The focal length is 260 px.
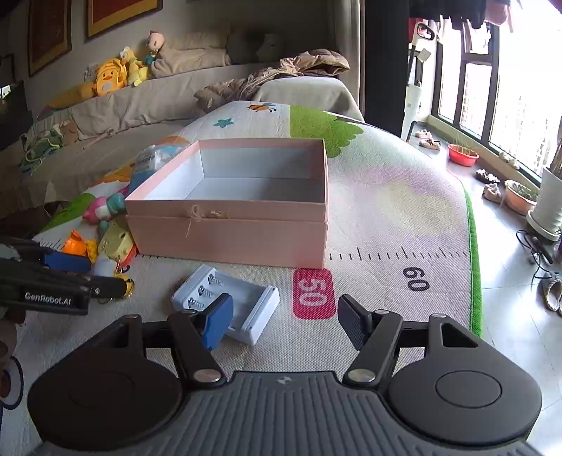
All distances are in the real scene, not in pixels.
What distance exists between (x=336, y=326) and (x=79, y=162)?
4.212ft

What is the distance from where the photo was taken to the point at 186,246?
0.244 metres

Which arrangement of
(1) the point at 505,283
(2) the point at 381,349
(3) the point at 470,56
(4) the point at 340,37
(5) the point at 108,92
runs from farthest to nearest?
1. (3) the point at 470,56
2. (5) the point at 108,92
3. (1) the point at 505,283
4. (4) the point at 340,37
5. (2) the point at 381,349

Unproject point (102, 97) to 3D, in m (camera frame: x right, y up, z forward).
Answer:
(-1.167, 0.892, 1.196)

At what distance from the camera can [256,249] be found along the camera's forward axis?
0.234 meters

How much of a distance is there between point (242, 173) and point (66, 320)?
0.320m

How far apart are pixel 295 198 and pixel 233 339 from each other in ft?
0.696

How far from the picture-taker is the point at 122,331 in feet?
0.245

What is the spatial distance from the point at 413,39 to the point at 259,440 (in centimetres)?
182.0

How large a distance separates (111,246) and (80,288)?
0.380 ft

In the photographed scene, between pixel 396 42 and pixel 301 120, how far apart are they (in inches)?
34.59

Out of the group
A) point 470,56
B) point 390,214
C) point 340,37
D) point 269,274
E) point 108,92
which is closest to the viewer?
point 269,274

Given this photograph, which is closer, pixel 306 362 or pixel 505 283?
pixel 306 362

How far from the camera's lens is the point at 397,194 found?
35.1 cm

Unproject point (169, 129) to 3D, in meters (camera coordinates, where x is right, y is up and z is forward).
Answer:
(-0.527, 0.489, 1.041)

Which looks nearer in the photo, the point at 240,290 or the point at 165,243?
the point at 240,290

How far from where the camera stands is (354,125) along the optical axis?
0.506 metres

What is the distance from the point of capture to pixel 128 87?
1.173 meters

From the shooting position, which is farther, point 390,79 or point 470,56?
point 470,56

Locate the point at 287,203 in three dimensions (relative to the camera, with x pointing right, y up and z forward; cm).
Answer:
(0.2, 2.6, 20.4)

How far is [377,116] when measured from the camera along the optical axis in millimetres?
1130

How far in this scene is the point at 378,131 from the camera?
50.2 centimetres

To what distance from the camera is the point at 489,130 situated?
1.968 m
